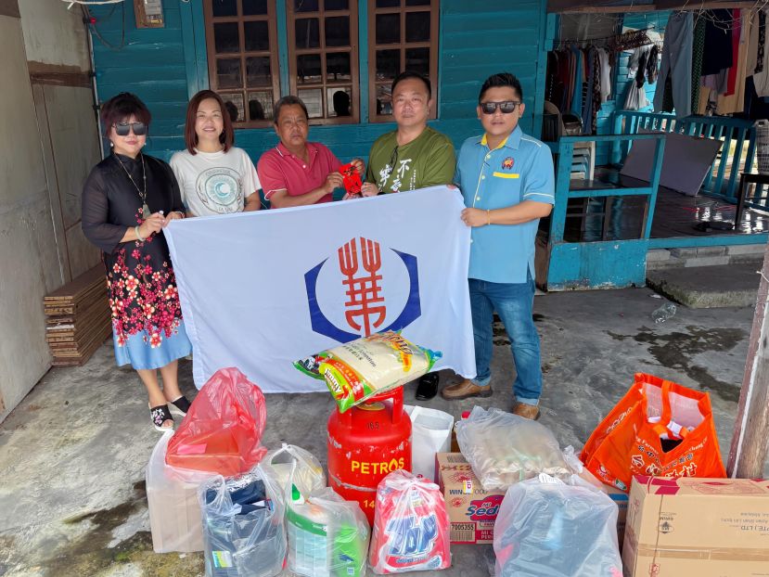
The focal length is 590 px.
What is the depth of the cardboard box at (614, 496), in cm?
215.0
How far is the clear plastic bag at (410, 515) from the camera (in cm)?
205.5
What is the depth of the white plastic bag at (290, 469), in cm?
220.9
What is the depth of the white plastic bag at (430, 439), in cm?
246.7
